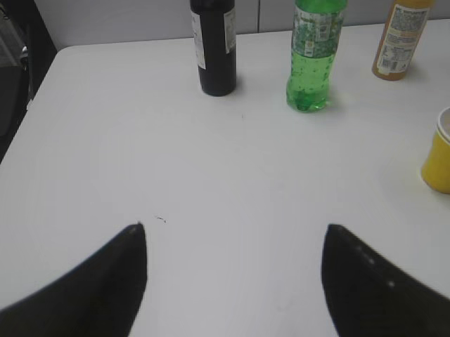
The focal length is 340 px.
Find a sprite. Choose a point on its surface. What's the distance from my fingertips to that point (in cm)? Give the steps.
Where the fingertips would meet: pixel (233, 251), depth ≈ 12.0 cm
Sprite: pixel (309, 57), depth ≈ 42.6 cm
Forward = object depth − fingertip depth = 42.6 − 12.0 = 30.6 cm
Right of the fingertips ≈ 9.9 cm
Down from the fingertips ≈ -15.7 cm
Straight-line distance = √(forward² + right² + down²) = √(30.6² + 9.9² + (-15.7)²) = 35.8 cm
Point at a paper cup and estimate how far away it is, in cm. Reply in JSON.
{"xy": [439, 160], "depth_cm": 36.1}
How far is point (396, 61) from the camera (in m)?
0.506
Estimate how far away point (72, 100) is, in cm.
51.9
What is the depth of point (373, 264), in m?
0.090
